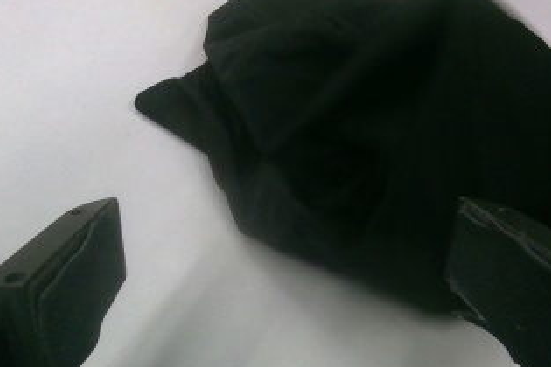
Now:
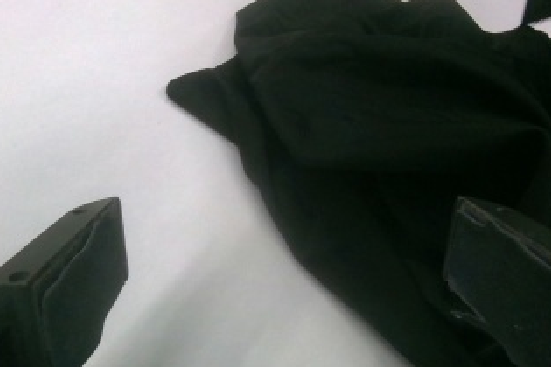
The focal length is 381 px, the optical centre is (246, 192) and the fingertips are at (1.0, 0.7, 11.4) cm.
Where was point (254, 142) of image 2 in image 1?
[222, 149]
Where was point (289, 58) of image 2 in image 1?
[259, 51]
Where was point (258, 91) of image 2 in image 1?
[229, 90]
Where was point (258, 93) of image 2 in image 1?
[229, 92]
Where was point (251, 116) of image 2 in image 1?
[221, 124]
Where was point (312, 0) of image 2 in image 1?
out of view
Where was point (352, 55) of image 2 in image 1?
[321, 46]
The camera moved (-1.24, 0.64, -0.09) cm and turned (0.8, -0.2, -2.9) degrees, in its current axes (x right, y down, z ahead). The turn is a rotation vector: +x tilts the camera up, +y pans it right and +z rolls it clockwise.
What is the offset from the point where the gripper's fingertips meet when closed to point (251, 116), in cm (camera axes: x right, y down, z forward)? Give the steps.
Same point in image 1: (221, 124)
Lens distortion: small
Without the rotation = (221, 124) rotated by (-0.8, 0.2, 2.9) degrees = (226, 128)
Parallax in x = 226 − 251 = -25 px
Pixels from centre = 226 − 246 = -20 px
Depth = (focal length × move right − pixels from centre × move ahead) ÷ parallax = (381 × (-1.24) − (-20) × (-0.09)) ÷ (-25) = (-472.44 − 1.8) ÷ (-25) = -474.24 ÷ (-25) = 19.0 cm
Right of the camera = (x − centre x) × depth ÷ focal length = (251 − 246) × 19.0 ÷ 381 = 0.2 cm
Down from the camera = (y − centre y) × depth ÷ focal length = (116 − 192) × 19.0 ÷ 381 = -3.8 cm
Offset = (right, down, depth) − fingertips = (0.2, -3.8, 19.0) − (1.0, 0.7, 11.4) = (-0.8, -4.5, 7.6) cm
Would closing now pinch that exact spot? no
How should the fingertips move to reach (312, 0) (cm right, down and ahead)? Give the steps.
Same point in image 1: out of view, so can't triangulate
Estimated depth ≈ 24.6 cm
Right of the camera = (x − centre x) × depth ÷ focal length = (312 − 246) × 24.6 ÷ 381 = 4.3 cm
Down from the camera = (y − centre y) × depth ÷ focal length = (0 − 192) × 24.6 ÷ 381 = -12.4 cm
Offset = (right, down, depth) − fingertips = (4.3, -12.4, 24.6) − (1.0, 0.7, 11.4) = (3.3, -13.1, 13.2) cm
Would closing now pinch that exact spot? no
